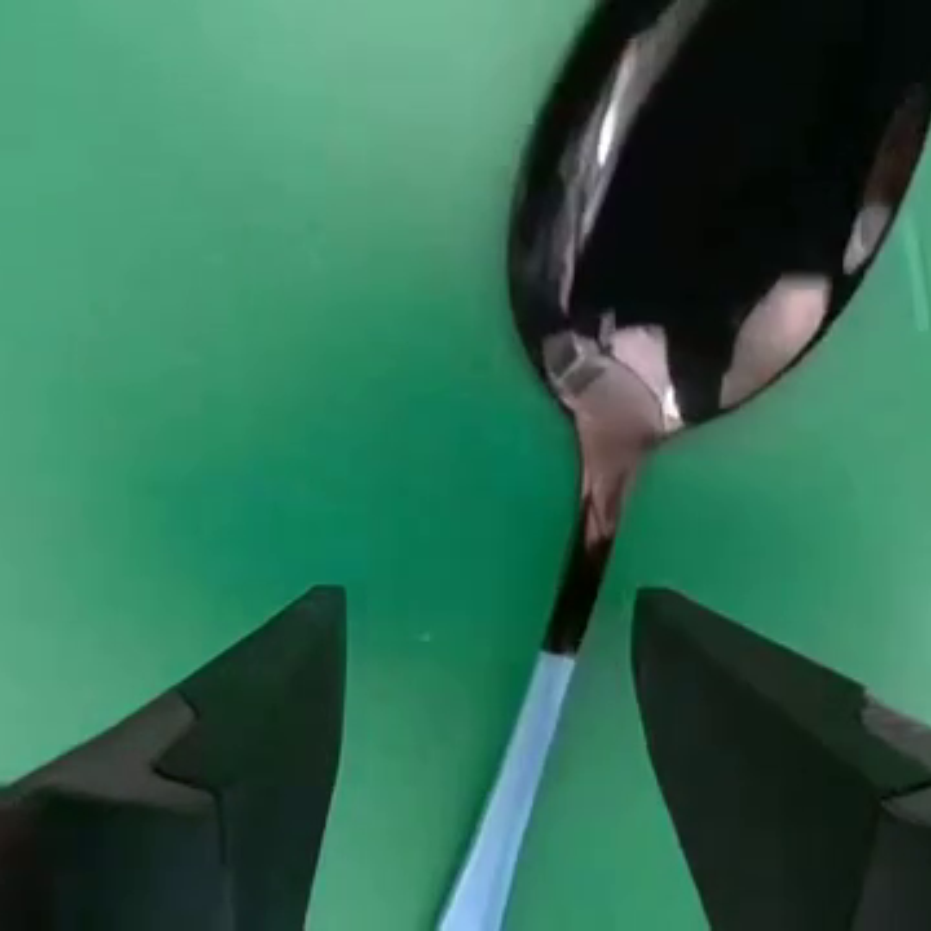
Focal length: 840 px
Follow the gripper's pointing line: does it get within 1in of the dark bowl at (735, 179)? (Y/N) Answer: N
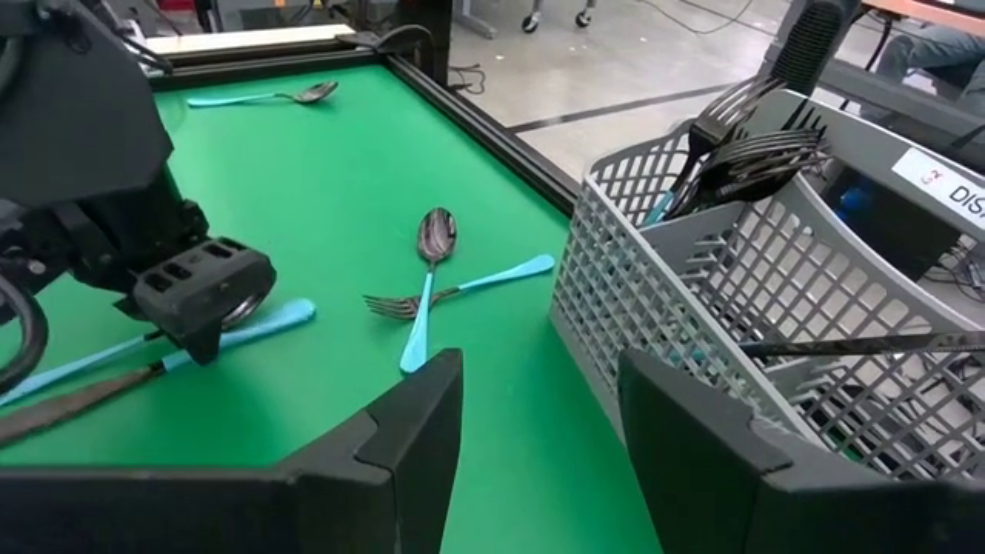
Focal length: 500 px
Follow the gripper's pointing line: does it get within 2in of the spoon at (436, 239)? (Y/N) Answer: N
